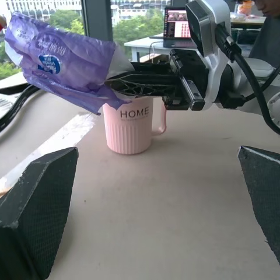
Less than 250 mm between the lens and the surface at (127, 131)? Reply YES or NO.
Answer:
NO
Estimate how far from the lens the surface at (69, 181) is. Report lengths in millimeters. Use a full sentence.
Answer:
The camera is separated from the surface at (69, 181) by 86 mm.
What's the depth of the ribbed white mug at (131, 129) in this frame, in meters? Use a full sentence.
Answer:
The distance between the lens and the ribbed white mug at (131, 129) is 0.333 m.
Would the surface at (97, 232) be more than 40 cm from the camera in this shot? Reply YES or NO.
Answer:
NO
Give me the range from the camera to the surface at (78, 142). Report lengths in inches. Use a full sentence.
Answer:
The surface at (78, 142) sits 15.5 in from the camera.
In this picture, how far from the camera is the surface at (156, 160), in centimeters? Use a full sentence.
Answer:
Measured from the camera, the surface at (156, 160) is 34.9 cm away.
